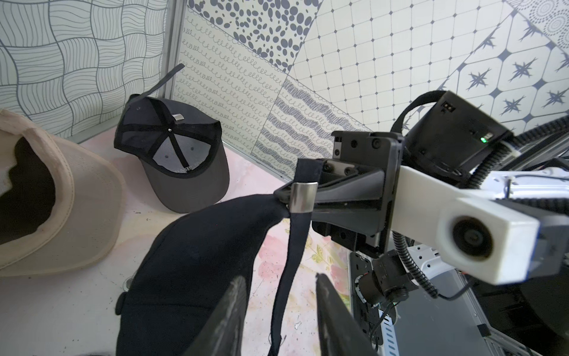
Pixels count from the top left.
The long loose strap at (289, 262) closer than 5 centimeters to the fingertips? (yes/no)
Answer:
yes
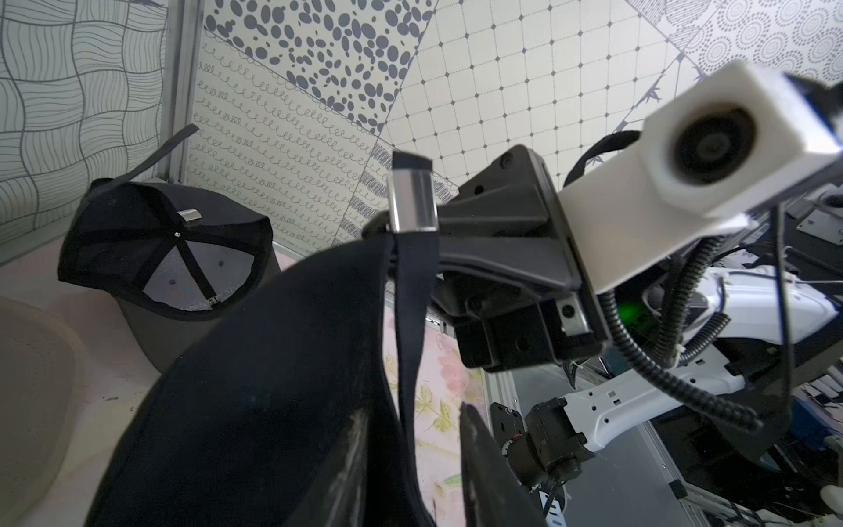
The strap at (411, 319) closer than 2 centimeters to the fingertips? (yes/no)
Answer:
no
